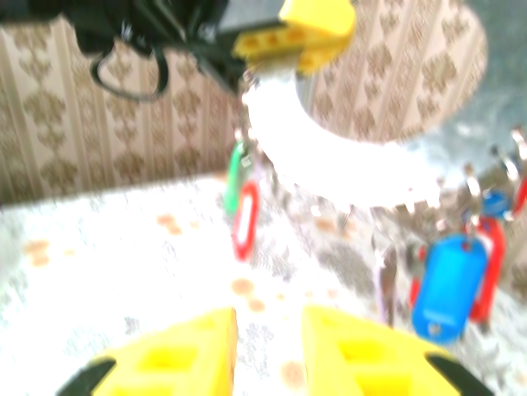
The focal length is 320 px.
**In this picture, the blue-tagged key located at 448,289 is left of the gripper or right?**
Right

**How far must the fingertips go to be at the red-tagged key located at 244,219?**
8.9 cm

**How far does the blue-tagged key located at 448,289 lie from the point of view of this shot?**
12.4 cm

